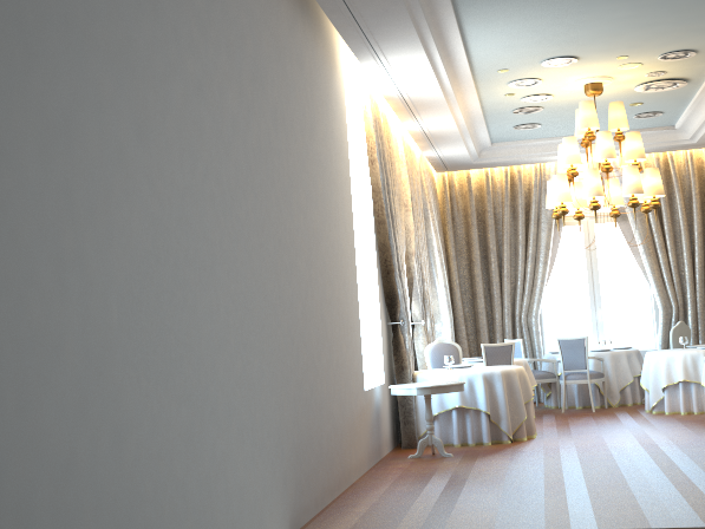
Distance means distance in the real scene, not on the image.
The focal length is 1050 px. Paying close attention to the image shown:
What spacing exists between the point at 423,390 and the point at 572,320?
47.0ft

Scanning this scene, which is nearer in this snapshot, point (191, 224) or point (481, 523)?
point (191, 224)

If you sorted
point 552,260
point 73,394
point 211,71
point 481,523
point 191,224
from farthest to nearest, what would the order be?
point 552,260
point 481,523
point 211,71
point 191,224
point 73,394

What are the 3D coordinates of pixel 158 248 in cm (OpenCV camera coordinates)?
(-94, -8, 508)

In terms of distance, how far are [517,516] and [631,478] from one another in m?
1.83

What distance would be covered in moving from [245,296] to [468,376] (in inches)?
237

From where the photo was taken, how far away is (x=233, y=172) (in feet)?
21.2

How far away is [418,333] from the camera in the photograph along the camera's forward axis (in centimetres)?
1479

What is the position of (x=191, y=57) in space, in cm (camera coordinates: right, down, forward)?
(-90, -116, 580)

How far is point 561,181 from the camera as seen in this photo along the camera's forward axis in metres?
12.8

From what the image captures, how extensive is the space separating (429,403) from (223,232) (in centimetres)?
561

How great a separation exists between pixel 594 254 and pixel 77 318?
49.6ft

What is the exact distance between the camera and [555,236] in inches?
714

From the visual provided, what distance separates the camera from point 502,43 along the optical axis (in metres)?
11.1

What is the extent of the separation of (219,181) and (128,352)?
178 cm

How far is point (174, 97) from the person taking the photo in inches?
215

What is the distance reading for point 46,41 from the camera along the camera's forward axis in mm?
4011

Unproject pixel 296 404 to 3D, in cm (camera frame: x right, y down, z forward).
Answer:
(-41, 102, 769)

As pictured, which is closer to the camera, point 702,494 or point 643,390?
point 702,494

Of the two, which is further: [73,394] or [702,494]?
[702,494]

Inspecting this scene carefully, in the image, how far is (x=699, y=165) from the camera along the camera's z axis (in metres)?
17.8

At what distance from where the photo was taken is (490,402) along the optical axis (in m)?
12.1

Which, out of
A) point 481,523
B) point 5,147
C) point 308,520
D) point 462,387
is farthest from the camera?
point 462,387
